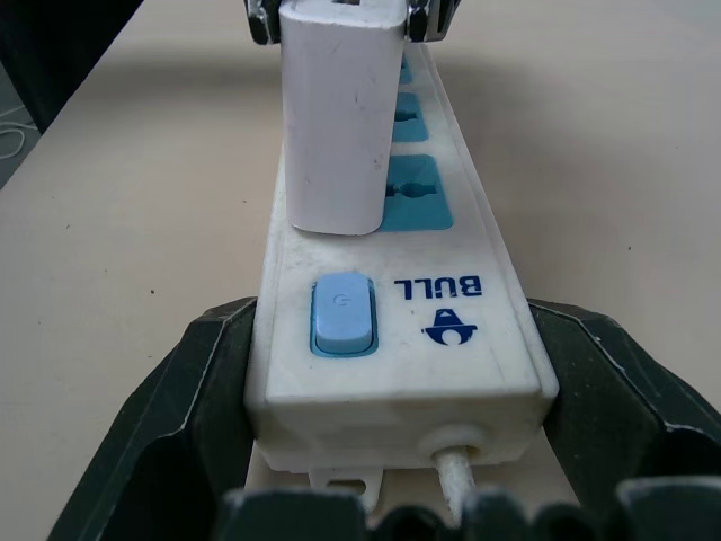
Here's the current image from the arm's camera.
Q1. Given a 2.5 cm finger opening, is the blue switch narrow enough? Write 1 for yes and 0 for no.
A1. 1

Q2. What camera-frame translation would place the charger at <339, 124> exactly where the blue switch at <341, 312> is (left/right, up/down, forward/back)? Measure in centimeters.
A2. right: 0.1 cm / down: 3.6 cm / back: 0.3 cm

Q3. Which vertical direction in the frame gets the power strip over to the charger?
A3. up

